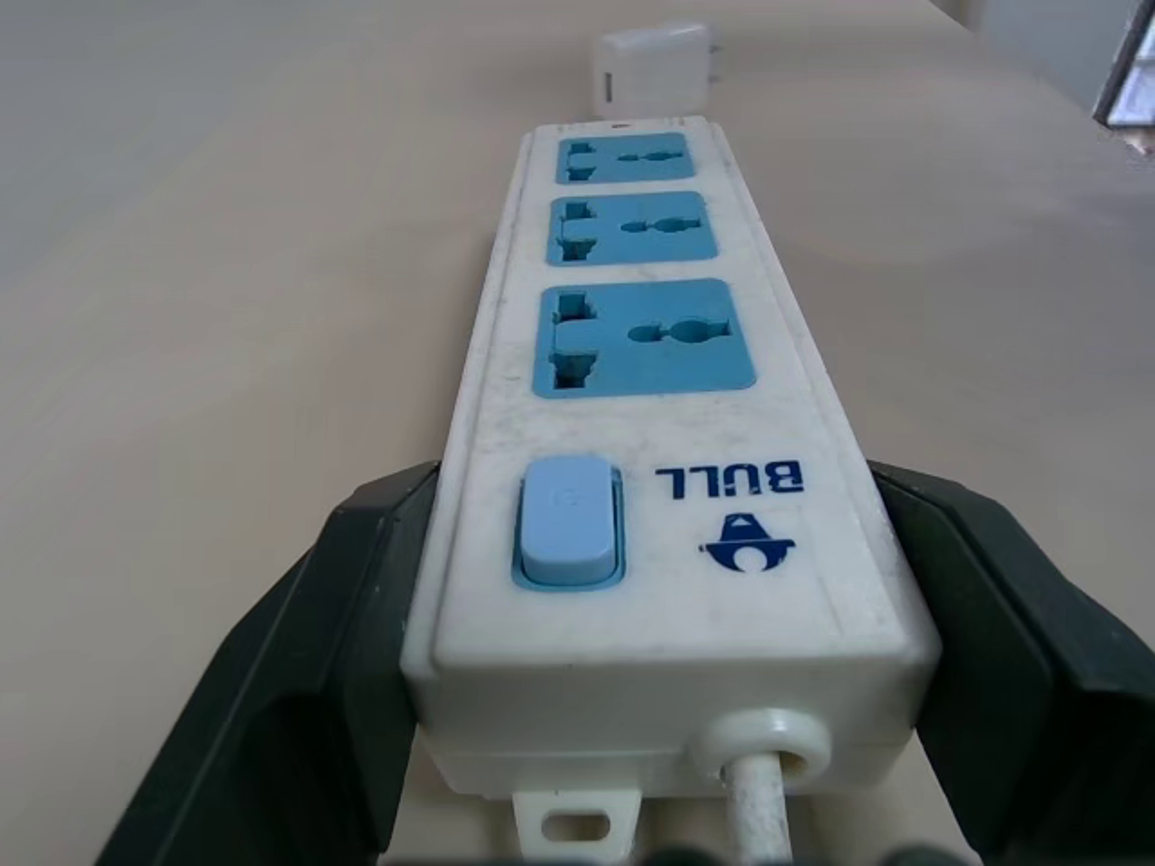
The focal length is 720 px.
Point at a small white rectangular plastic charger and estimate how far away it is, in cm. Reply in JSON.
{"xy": [755, 648], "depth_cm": 7.1}
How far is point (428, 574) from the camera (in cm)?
8.0
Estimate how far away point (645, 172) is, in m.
0.165
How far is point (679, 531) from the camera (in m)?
0.082
